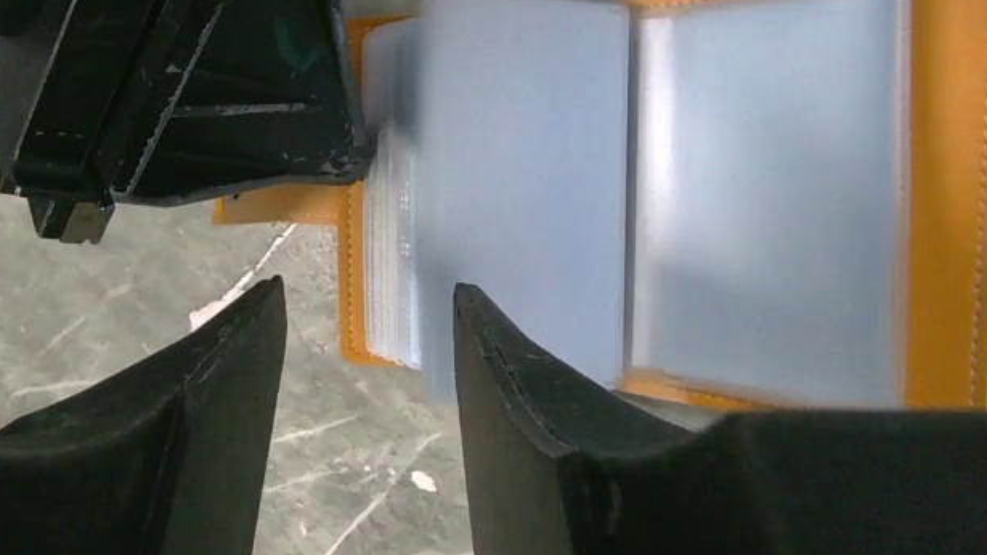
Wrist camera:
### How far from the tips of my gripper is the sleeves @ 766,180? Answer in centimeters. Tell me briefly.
Estimated at 9.7cm.

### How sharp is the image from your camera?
Somewhat blurry, especially on the right.

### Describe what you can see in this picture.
Dark gripper fingers are over an open orange-brown, stitched folder or album with translucent pale pages, lying on a grey marble-patterned surface, with another black mechanical part at the upper left.

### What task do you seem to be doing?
I seem to be handling or turning the pages of an open book-like item.

